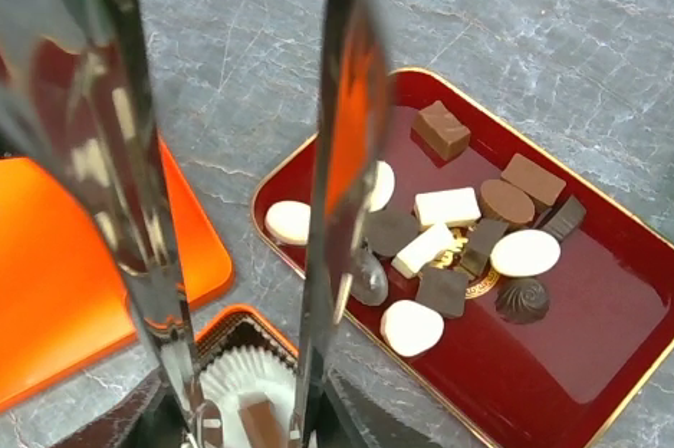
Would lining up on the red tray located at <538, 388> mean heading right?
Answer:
Yes.
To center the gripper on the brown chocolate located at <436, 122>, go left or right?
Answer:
That's right.
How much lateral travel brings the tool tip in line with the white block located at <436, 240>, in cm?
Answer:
It's 11.1 cm to the right.
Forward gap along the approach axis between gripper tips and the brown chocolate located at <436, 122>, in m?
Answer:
That'd be 0.244 m.
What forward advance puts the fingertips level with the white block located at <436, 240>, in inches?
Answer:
I'd say 6.3 in.
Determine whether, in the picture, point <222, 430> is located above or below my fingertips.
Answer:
Point <222, 430> appears below the fingertips in the picture.
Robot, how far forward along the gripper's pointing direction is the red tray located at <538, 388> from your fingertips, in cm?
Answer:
Approximately 8.7 cm.
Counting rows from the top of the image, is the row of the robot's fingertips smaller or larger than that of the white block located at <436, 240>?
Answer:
The row number is larger for the robot's fingertips.
